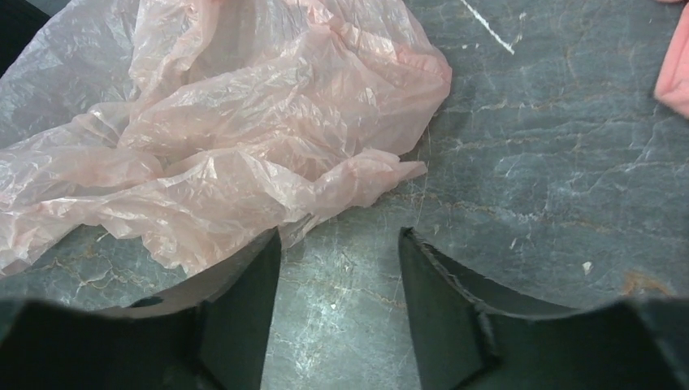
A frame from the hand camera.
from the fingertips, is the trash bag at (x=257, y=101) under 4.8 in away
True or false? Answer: True.
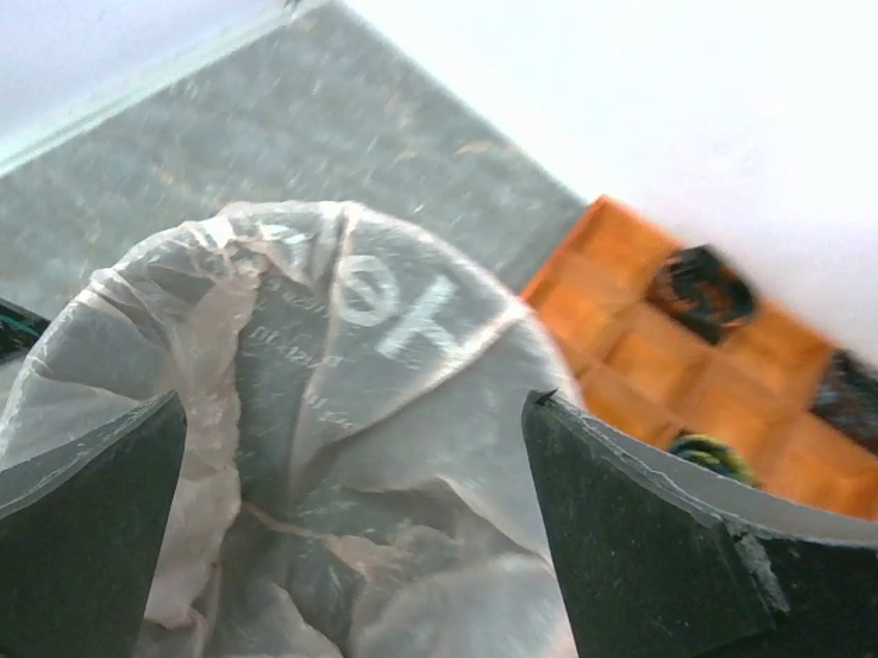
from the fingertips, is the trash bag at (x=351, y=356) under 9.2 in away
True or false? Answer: True.
